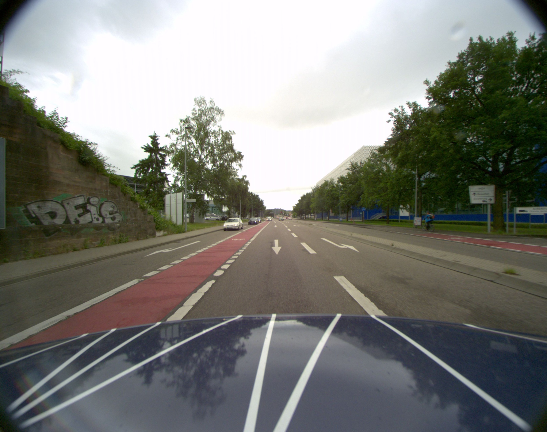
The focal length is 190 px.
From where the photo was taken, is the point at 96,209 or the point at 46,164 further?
the point at 96,209

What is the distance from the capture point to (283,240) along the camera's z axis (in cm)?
1369

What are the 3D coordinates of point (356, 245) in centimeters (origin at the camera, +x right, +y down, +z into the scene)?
(441, 149, 1031)

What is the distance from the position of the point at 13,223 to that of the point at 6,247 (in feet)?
2.59

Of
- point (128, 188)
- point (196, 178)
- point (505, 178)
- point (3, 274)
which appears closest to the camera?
point (3, 274)

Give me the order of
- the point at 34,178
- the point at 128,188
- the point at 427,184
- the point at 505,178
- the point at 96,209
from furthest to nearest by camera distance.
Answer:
the point at 427,184
the point at 505,178
the point at 128,188
the point at 96,209
the point at 34,178

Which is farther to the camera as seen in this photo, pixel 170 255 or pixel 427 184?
pixel 427 184

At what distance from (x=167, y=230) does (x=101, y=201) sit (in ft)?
20.4

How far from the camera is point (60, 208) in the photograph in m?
7.77

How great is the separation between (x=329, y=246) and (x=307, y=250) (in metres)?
1.77

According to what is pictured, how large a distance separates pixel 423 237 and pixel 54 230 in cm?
2215

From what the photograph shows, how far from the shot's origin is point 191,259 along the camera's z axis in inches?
306

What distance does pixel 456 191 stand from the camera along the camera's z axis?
22.2m

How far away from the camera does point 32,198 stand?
6903 mm

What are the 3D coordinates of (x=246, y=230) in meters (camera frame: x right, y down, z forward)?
(-3.38, 1.43, 22.76)

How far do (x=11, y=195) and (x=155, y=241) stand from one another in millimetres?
6504

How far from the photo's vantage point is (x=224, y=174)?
101ft

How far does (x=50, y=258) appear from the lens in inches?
289

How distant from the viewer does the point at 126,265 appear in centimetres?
696

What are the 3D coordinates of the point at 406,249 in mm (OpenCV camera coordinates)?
(5737, 1370, 8343)

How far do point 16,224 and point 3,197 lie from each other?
3.18 ft

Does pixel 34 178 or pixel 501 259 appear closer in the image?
pixel 34 178

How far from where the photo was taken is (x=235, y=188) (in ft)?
102
